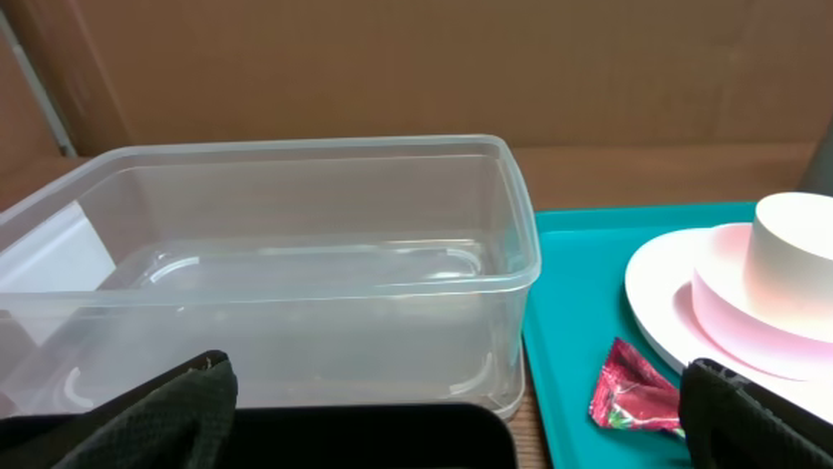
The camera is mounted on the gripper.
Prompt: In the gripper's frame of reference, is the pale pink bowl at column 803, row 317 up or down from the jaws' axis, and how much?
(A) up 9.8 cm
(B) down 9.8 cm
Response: B

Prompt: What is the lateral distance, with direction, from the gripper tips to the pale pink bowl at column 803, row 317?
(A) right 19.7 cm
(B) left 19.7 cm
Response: A

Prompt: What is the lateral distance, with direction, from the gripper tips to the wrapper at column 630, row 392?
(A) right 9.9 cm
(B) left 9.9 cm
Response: A

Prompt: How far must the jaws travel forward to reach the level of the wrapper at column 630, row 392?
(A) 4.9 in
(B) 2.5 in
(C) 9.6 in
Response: A

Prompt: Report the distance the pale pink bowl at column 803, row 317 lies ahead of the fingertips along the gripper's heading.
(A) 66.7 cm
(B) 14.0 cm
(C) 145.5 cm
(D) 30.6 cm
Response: B

